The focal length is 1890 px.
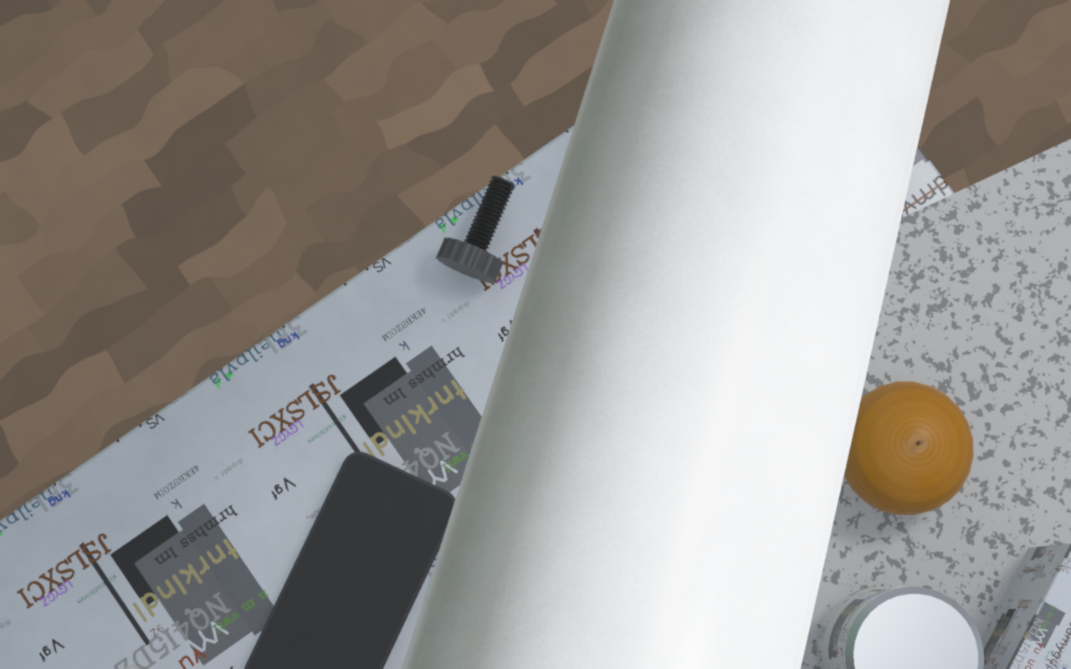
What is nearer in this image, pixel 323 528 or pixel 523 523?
pixel 523 523

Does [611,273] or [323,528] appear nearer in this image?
[611,273]

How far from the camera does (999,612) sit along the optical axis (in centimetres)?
110.1

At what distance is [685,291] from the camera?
1.325ft

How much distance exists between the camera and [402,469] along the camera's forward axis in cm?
112.4

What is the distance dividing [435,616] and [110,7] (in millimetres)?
1565

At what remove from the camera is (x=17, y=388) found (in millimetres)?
1806

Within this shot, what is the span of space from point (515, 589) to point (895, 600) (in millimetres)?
661

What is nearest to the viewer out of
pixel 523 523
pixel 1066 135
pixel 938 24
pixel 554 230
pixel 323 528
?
pixel 523 523

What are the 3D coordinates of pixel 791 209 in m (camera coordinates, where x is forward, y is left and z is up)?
(0.416, -0.056, 0.028)

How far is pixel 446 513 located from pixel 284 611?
0.362ft

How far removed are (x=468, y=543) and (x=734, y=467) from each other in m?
0.06

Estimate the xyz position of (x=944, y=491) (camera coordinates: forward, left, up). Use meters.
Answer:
(1.065, -0.230, -0.088)

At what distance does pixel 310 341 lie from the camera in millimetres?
1134

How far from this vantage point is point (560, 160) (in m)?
1.15

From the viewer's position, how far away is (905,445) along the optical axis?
105.5 centimetres

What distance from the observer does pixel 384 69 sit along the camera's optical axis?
1851mm

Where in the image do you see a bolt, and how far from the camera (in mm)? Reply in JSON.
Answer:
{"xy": [479, 237], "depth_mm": 1119}
